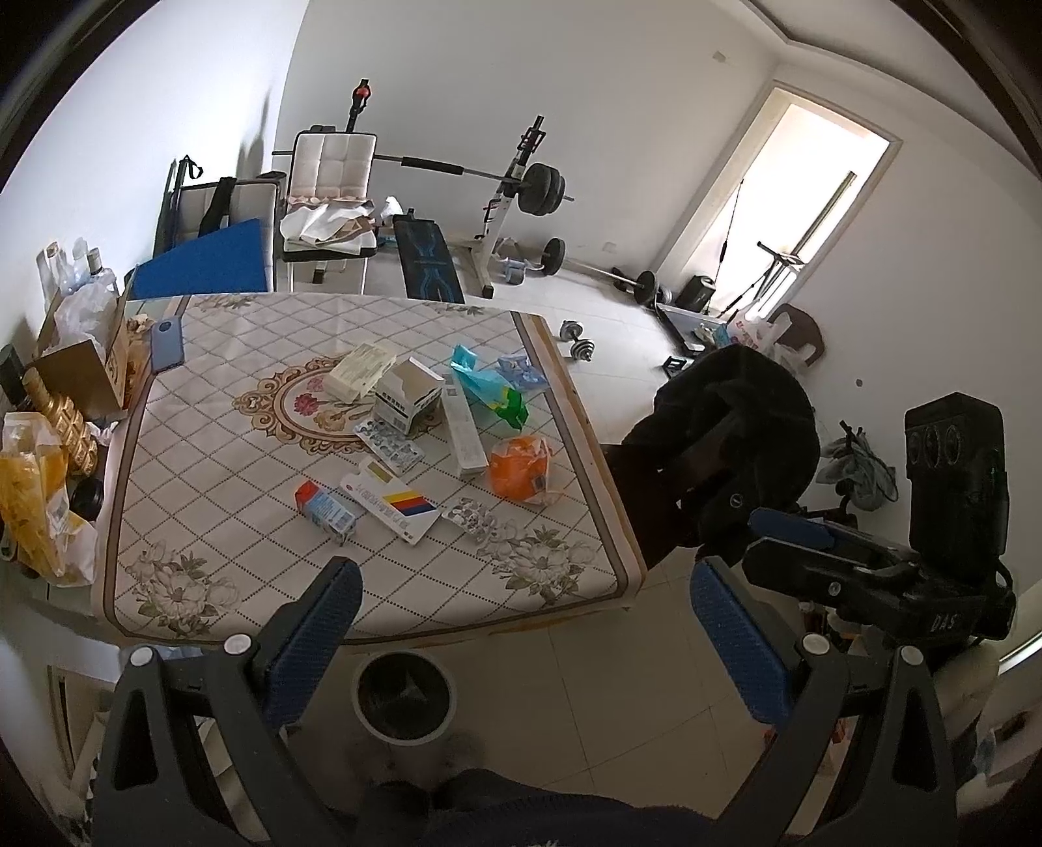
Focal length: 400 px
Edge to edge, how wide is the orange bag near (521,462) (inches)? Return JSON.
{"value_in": 4.0}

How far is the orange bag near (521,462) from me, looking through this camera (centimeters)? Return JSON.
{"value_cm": 64.8}

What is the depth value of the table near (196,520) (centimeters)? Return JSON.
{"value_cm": 41.7}

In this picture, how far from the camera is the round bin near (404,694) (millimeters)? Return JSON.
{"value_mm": 880}

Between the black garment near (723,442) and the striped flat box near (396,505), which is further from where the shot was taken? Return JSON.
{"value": "black garment"}

